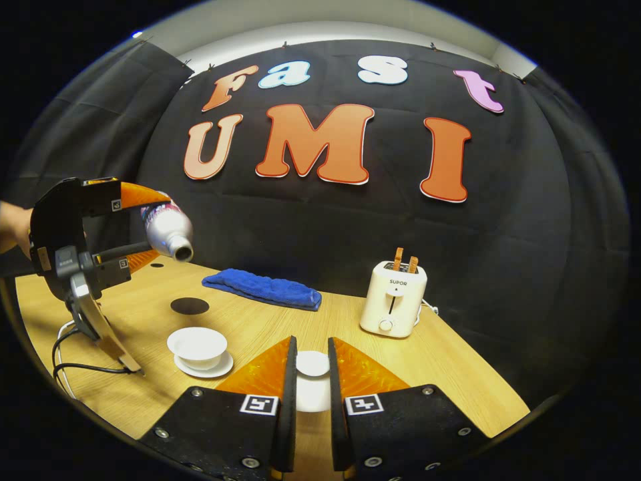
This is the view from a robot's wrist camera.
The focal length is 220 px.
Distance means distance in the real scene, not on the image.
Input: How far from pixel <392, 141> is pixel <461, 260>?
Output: Approx. 16.6 inches.
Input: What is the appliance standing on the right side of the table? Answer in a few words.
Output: A white toaster
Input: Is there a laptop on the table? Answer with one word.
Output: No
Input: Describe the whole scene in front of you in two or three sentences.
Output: A light wooden table holds a white bowl on a saucer, a folded blue cloth, a white toaster with two brown slices sticking out, and a white container between your gripper's fingers. On the left, a hand-held gripper is holding a bottle tilted over the table. Behind the table, a black curtain carries large colourful letters reading 'Fast UMI'.
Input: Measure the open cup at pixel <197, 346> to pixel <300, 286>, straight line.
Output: Approx. 17.1 inches.
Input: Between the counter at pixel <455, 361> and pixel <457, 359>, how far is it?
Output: Approx. 0.4 inches.
